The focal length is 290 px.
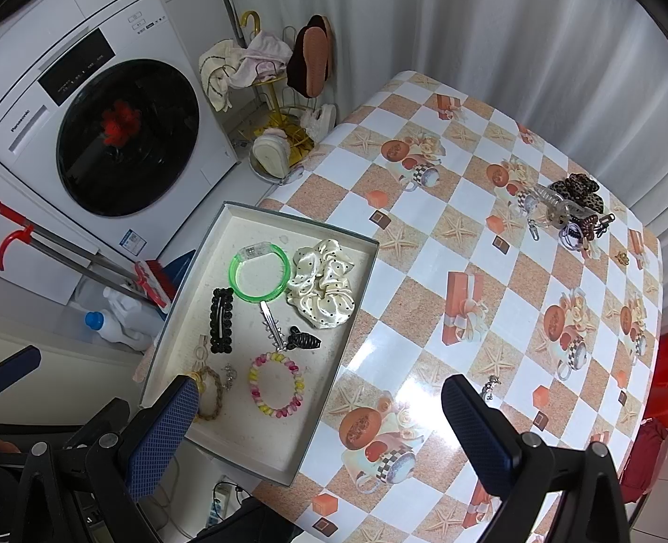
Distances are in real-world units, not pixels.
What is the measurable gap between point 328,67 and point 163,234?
82.7 centimetres

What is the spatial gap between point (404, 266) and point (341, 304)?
10.1cm

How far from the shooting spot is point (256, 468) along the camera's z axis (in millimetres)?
255

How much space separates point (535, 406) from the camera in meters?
0.277

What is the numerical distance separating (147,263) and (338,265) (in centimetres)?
85.3

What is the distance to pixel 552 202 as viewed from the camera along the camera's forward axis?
14.84 inches

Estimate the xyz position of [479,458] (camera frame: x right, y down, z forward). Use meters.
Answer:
(0.045, 0.055, 0.065)

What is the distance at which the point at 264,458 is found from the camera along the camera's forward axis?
27.4 cm

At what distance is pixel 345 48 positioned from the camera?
690mm

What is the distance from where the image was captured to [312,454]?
27.8 centimetres

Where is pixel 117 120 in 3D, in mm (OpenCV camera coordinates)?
(-568, -427, 534)

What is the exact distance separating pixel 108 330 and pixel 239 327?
73.2cm

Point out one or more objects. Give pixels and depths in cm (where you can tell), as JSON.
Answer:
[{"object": "black barrette", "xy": [222, 321], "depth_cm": 32.6}, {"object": "pastel bead bracelet", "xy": [276, 391]}, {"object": "cream scrunchie", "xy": [322, 283], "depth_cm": 31.8}, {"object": "checked tablecloth", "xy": [491, 267], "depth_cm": 35.0}, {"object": "green bangle", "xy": [260, 276]}, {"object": "small metal charm", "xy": [488, 387], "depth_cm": 29.3}]

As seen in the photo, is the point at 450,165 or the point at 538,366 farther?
the point at 450,165

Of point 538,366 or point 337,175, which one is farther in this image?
point 337,175

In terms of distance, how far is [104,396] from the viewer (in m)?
0.617

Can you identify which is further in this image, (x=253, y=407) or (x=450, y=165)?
(x=450, y=165)

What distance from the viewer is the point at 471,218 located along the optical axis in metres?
0.378
